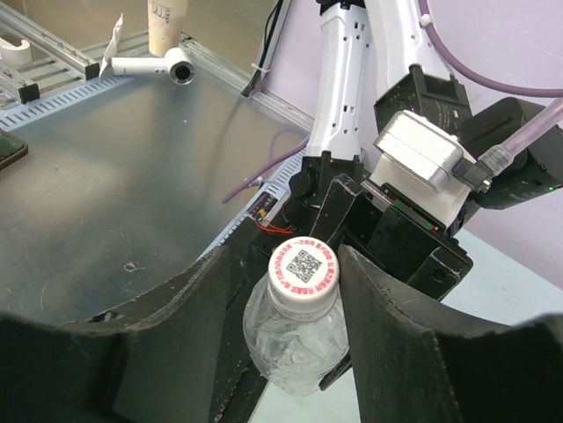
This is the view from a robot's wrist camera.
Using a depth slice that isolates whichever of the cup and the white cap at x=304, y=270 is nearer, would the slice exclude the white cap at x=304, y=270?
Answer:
no
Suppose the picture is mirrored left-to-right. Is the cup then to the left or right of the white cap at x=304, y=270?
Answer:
right
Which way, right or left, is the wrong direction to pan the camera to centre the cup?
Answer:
right
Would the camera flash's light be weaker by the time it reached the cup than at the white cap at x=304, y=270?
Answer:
yes
